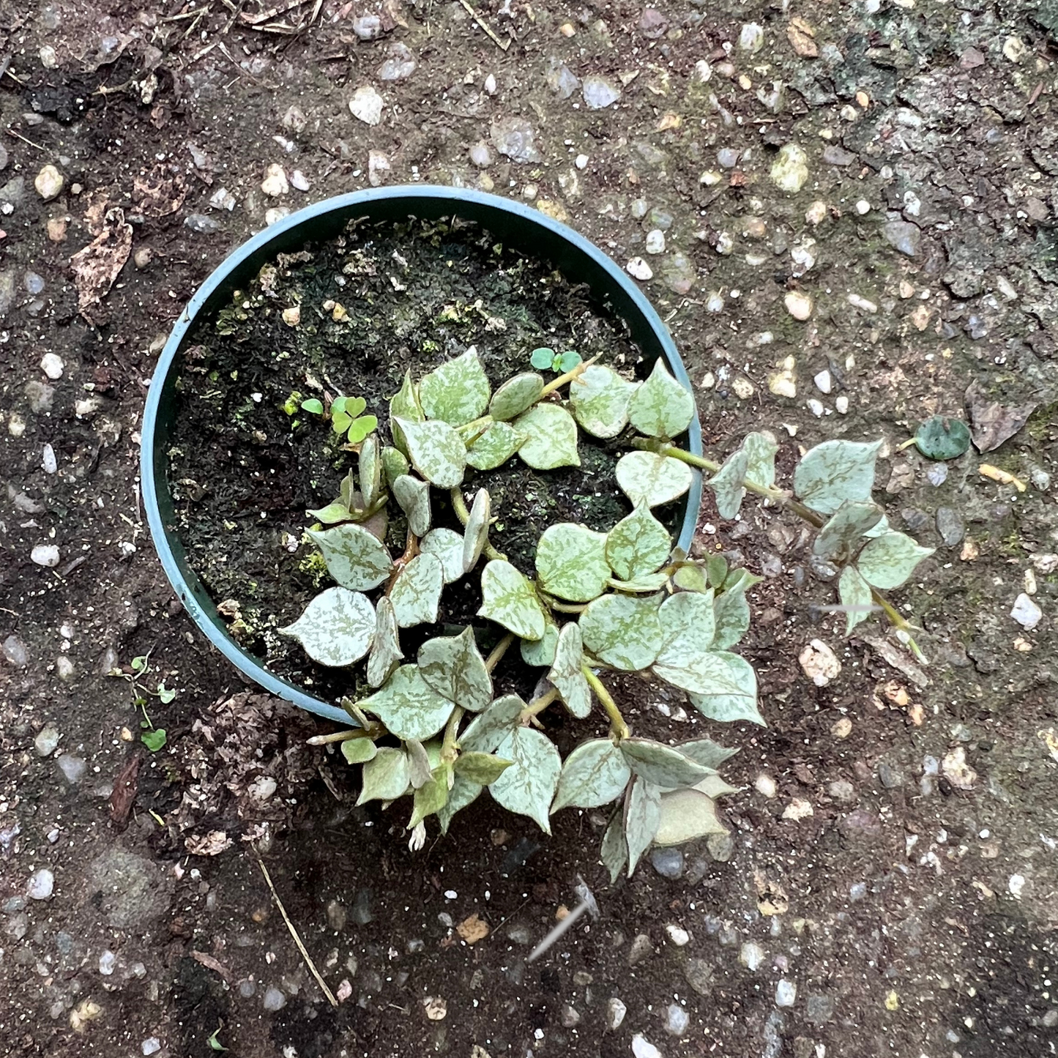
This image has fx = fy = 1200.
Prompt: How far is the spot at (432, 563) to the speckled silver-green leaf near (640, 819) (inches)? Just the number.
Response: 3.4

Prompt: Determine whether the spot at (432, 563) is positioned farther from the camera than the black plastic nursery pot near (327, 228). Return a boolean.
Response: False

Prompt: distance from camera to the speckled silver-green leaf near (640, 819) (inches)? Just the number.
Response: 12.4

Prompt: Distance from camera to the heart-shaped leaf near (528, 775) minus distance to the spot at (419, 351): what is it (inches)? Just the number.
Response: -2.3

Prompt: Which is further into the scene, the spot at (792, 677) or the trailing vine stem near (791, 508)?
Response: spot at (792, 677)

